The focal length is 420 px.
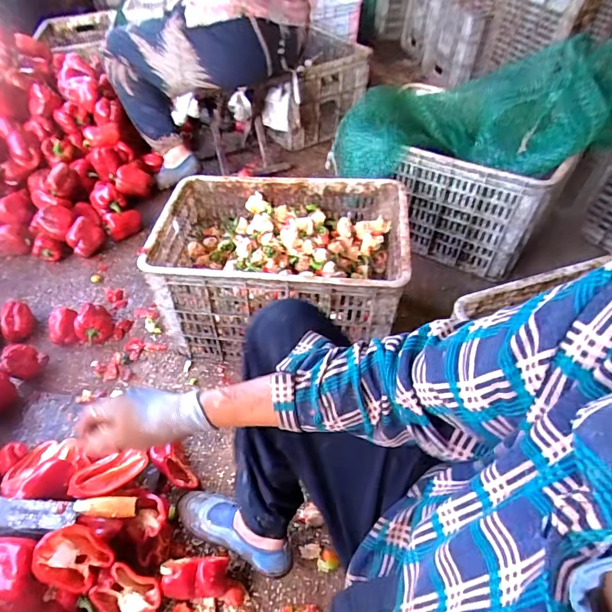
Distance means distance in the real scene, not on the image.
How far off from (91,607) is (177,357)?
0.559 metres

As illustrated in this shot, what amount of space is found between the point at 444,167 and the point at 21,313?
114.1 cm

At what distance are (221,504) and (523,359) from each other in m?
0.616

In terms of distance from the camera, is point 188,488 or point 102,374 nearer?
point 188,488

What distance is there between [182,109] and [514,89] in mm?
1011

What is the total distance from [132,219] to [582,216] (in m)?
1.335

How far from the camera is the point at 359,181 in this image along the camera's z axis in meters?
1.020

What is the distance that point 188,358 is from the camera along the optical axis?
3.321 ft

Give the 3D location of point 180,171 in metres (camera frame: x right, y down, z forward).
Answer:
(-0.451, -0.460, 1.498)

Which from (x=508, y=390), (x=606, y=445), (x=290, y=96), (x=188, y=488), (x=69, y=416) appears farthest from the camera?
(x=290, y=96)

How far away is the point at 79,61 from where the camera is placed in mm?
1668

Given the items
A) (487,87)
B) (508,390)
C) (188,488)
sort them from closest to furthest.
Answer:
1. (508,390)
2. (188,488)
3. (487,87)

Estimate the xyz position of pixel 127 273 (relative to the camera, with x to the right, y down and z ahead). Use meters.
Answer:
(-0.550, -0.093, 1.247)

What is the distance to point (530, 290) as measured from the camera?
790mm

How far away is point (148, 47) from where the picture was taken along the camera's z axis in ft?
4.531

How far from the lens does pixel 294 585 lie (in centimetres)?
67.1

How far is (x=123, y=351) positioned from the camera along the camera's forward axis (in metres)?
1.023

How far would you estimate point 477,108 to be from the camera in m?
1.219

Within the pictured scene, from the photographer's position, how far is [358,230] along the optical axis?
3.495ft

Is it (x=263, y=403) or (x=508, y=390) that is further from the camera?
(x=263, y=403)

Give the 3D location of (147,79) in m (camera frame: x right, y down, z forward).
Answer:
(-0.542, -0.746, 1.453)

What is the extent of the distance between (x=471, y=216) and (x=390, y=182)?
0.256m

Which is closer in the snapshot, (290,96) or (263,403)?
(263,403)
